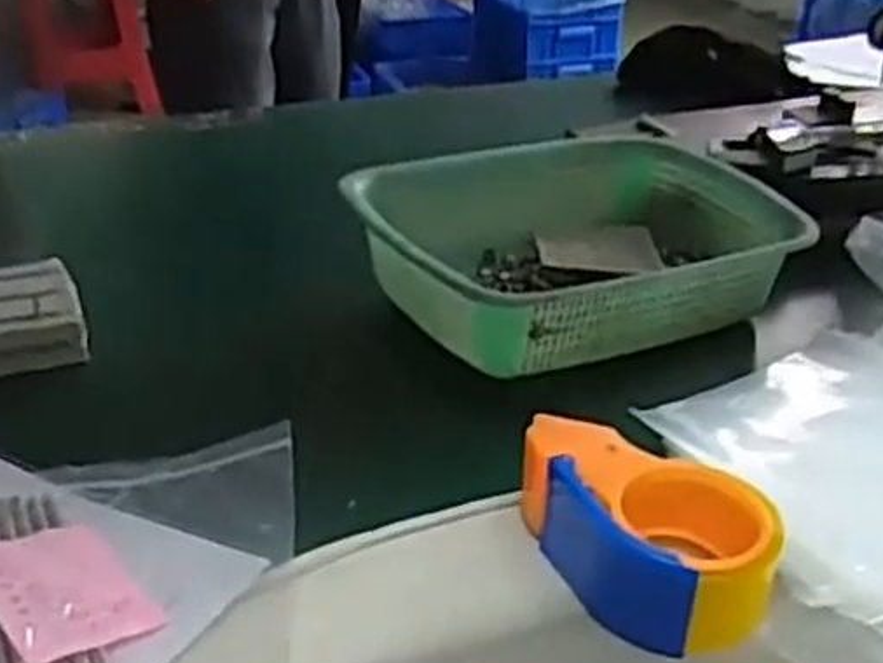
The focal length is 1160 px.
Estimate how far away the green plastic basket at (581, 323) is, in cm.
81.1
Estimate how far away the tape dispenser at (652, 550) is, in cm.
57.2
